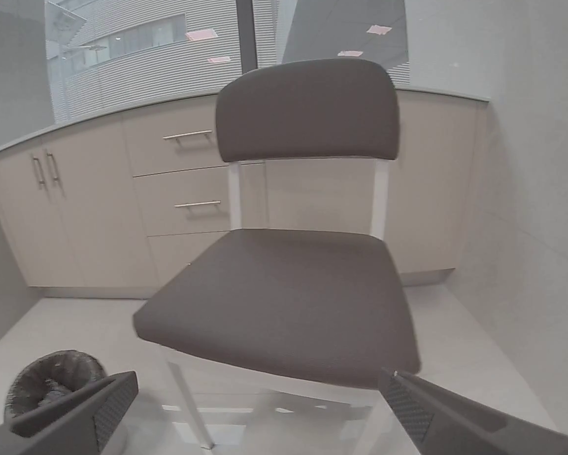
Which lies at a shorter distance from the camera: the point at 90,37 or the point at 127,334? The point at 127,334.
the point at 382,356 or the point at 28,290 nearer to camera The point at 382,356.
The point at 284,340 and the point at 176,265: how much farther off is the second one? Approx. 64.9 centimetres.
